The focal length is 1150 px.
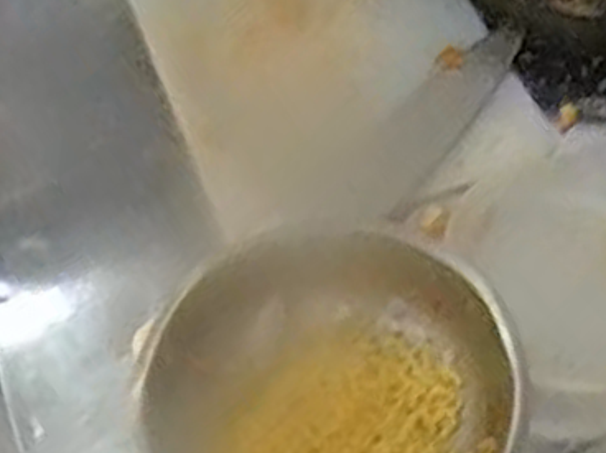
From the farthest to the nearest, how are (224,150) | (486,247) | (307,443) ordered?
1. (224,150)
2. (486,247)
3. (307,443)

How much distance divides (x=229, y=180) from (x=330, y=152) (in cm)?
7.0

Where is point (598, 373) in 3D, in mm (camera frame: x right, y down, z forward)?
(175, 87, 675)

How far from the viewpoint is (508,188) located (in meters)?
0.724

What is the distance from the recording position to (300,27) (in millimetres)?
822

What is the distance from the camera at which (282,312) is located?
65.8cm

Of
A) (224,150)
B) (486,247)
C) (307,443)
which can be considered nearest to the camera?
(307,443)

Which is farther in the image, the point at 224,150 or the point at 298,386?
the point at 224,150

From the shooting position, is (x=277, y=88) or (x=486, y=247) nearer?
(x=486, y=247)

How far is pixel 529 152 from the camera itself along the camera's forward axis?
73.6cm

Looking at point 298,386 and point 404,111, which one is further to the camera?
point 404,111

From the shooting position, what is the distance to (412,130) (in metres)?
0.764

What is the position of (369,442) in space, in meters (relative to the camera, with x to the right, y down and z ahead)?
(0.037, 0.119, 0.635)

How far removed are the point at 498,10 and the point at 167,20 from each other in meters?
0.235

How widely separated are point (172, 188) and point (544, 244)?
0.244 m

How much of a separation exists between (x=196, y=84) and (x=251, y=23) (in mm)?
64

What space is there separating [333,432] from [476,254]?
144 millimetres

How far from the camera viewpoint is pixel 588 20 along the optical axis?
768 millimetres

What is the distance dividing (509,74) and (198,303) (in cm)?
27.8

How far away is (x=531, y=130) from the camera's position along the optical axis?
2.438 ft

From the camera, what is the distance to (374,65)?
79.7 centimetres

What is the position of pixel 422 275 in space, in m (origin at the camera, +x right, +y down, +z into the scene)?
(0.070, 0.029, 0.668)

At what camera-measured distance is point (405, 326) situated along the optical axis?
26.09 inches
